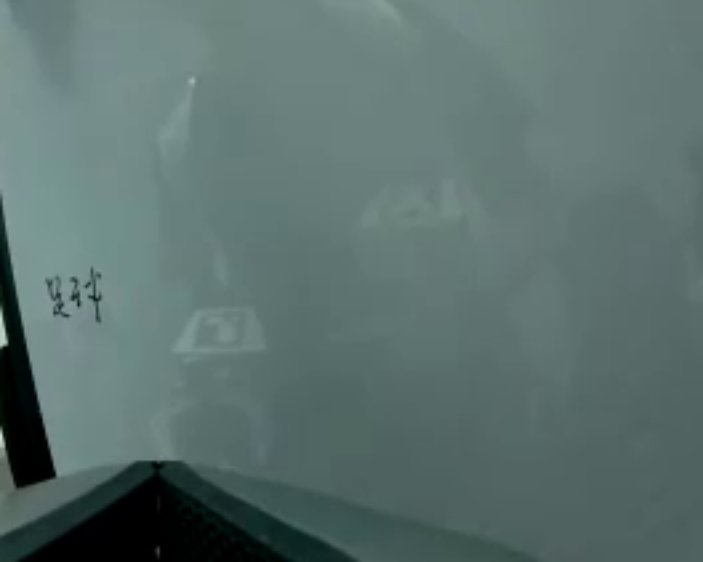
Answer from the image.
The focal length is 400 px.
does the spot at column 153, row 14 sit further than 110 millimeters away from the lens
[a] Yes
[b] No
a
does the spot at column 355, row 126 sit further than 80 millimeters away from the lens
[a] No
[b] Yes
b
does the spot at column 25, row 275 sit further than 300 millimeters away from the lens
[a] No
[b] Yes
a
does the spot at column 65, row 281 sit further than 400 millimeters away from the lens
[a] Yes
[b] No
b
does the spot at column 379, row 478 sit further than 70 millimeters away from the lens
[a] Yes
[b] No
a
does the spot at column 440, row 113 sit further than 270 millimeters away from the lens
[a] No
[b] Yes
a
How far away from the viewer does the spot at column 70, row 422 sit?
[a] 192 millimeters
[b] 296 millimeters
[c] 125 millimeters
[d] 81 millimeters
a
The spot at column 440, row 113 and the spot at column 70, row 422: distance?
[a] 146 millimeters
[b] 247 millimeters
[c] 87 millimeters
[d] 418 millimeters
b
